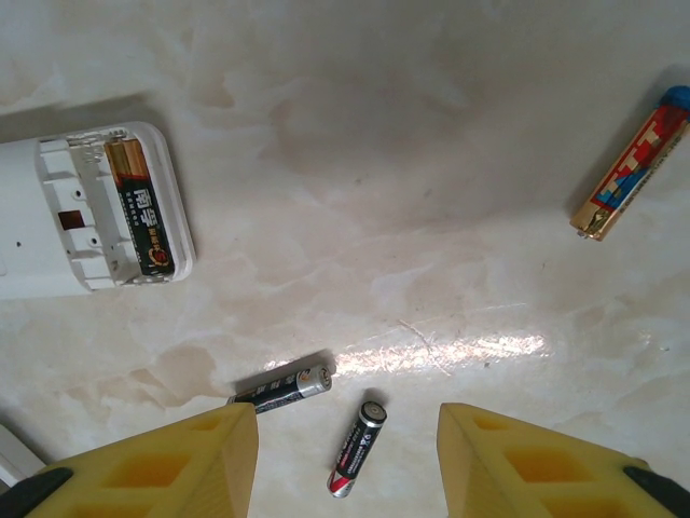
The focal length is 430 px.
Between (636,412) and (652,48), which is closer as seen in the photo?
(652,48)

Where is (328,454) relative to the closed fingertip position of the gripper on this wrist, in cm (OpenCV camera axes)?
(-0.8, 4.3, 7.9)

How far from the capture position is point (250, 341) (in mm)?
160

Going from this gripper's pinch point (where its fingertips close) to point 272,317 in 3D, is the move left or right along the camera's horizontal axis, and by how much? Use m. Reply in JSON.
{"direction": "left", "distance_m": 0.027}

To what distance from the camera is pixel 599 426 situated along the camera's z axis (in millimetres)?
147

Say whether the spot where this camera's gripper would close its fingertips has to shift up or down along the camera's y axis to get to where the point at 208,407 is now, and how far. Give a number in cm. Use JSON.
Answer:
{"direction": "down", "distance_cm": 2.4}

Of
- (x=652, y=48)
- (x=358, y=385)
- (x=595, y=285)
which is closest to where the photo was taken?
(x=652, y=48)

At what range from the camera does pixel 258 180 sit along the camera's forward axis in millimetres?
138

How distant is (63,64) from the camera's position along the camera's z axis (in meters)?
0.136

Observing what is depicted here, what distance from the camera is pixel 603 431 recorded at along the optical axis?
148 mm

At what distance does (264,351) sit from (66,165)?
0.090 m

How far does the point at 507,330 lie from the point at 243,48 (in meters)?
0.122

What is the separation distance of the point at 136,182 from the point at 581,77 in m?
0.133

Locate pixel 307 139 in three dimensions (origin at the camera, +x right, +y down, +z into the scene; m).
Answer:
(-0.012, -0.038, 0.131)

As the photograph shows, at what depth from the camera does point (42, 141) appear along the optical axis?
0.131m

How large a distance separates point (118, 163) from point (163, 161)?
14 millimetres

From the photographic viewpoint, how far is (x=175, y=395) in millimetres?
175

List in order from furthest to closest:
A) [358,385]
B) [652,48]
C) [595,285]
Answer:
[358,385], [595,285], [652,48]

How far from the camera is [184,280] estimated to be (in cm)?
15.6

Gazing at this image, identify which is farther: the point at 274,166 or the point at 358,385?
the point at 358,385

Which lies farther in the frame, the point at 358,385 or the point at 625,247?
the point at 358,385

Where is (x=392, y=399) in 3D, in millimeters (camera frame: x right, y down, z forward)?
(18, 51, 158)

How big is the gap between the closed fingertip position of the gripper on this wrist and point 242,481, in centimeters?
2.5

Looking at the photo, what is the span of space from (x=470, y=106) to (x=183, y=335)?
130mm

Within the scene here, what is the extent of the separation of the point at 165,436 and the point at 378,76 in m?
0.105

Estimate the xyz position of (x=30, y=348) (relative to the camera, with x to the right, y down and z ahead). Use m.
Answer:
(-0.135, 0.036, 0.180)

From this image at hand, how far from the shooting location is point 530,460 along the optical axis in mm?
71
